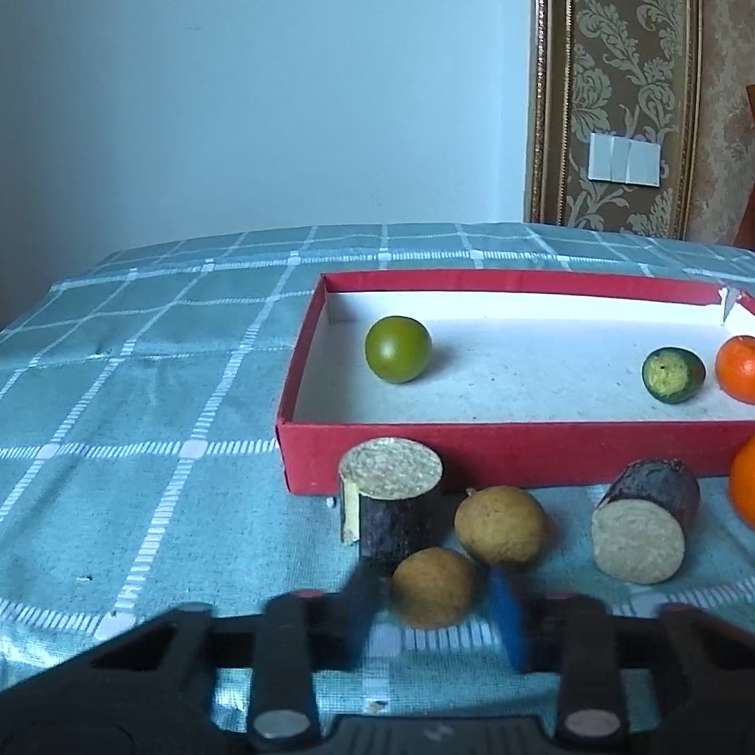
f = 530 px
Prompt: What would you say the width of the round green fruit located at (398, 349) is?
Options: 0.034 m | 0.048 m
Response: 0.034 m

Prompt: Could you estimate how far the round green fruit located at (398, 349) is from the camera?
Options: 0.385 m | 0.256 m
Response: 0.256 m

Prompt: Where along the depth axis is the small round tan longan located at (434, 585), counting from the camera?
Options: 0.252 m | 0.146 m | 0.433 m | 0.085 m
Response: 0.146 m

Prompt: Depth to the orange mandarin located at (749, 369), please.
Options: 2.663 m | 1.231 m | 0.569 m | 0.263 m
Response: 0.263 m

Prompt: Between the shallow red cardboard box located at (561, 448) and the checked teal tablecloth located at (96, 389), which is at greater depth?
Options: the shallow red cardboard box | the checked teal tablecloth
Response: the checked teal tablecloth

